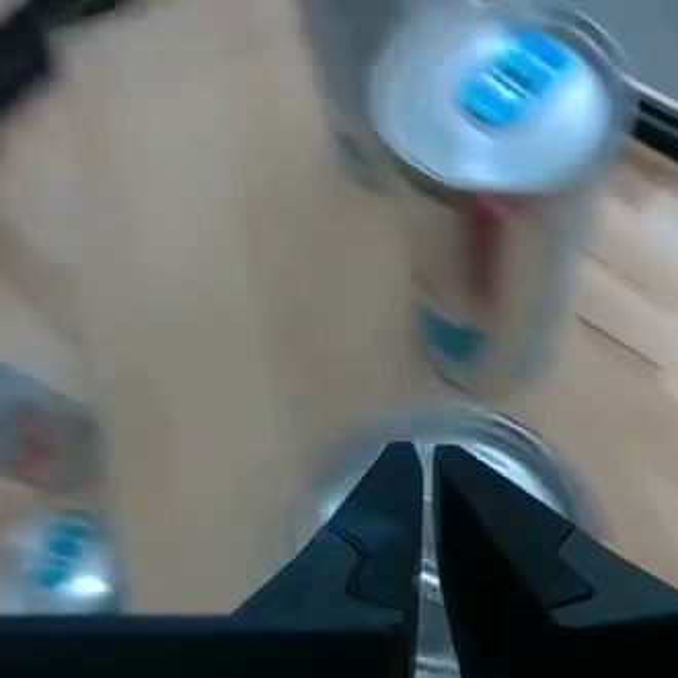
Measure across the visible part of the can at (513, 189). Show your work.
Physical span ≈ 4.5 cm
Endpoints: (401, 214), (607, 169)
Span in the image = √((607 − 401)² + (214 − 169)²) = 211 px
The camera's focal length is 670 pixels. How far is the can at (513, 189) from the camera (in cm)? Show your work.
Distance = focal length × physical span ÷ span in the image = 670 × 4.5 ÷ 211 = 14.3 cm
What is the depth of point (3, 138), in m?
0.539
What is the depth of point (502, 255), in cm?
15.4
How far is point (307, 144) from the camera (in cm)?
31.0
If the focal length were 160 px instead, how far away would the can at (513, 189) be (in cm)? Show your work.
Distance = focal length × physical span ÷ span in the image = 160 × 4.5 ÷ 211 = 3.4 cm
